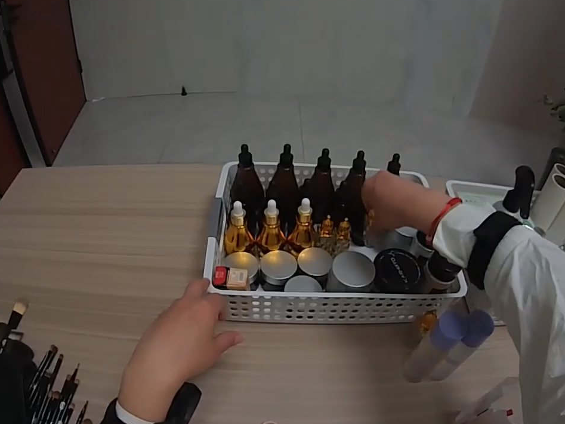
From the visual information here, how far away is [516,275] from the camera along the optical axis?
24.1 centimetres

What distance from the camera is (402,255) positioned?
1.526ft

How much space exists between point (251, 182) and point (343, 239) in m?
0.162

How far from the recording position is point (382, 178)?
412 mm

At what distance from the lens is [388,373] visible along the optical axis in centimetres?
42.0

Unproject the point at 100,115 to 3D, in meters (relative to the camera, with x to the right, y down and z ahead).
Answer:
(-1.217, -0.669, 2.207)

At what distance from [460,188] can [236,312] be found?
1.377 ft

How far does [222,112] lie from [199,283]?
2161mm

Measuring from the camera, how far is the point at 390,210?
1.237ft

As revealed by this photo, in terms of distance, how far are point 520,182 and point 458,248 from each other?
20.8 cm

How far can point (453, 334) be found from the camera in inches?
13.32

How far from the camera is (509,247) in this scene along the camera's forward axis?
0.844 ft

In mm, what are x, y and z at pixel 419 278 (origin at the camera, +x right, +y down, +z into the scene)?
(174, 83, 441)

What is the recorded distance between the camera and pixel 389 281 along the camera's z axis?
1.447 feet

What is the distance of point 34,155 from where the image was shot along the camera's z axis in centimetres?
177.1

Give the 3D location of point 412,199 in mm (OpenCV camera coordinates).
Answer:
(133, -15, 361)
